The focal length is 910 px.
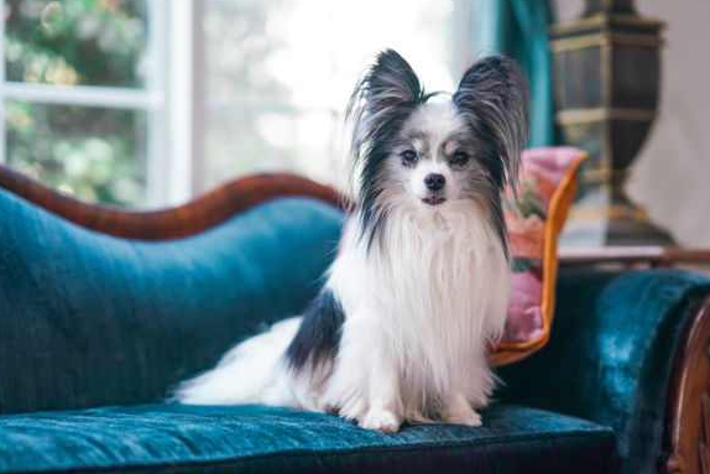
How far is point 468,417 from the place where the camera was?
1.84 metres

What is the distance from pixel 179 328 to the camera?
2.24 meters

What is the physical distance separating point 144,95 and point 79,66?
0.70 ft

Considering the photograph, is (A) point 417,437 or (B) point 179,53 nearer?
(A) point 417,437

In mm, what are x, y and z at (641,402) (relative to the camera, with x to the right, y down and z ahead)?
(601, 348, 1897)

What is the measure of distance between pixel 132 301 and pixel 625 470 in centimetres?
119

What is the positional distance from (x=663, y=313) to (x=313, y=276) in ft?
3.08

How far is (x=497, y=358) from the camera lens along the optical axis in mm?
2023

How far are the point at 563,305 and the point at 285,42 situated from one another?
148cm

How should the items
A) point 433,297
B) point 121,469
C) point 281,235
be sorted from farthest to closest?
1. point 281,235
2. point 433,297
3. point 121,469

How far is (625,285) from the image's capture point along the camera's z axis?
6.81 feet

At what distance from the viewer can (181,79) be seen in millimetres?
2928

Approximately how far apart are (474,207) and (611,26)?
1214 mm

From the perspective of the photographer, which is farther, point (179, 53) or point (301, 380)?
point (179, 53)

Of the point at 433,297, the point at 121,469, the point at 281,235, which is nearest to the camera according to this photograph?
the point at 121,469

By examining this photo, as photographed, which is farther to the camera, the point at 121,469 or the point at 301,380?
the point at 301,380

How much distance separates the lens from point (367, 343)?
6.00ft

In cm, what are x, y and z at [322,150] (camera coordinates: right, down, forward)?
(-12, -31, 324)

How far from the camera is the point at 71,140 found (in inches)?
113

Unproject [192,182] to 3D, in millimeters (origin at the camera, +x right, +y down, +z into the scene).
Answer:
(-514, -172, 2910)

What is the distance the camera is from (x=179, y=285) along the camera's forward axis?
90.0 inches

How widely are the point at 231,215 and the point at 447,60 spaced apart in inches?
47.5

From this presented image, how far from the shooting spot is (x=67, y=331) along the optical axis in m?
2.07
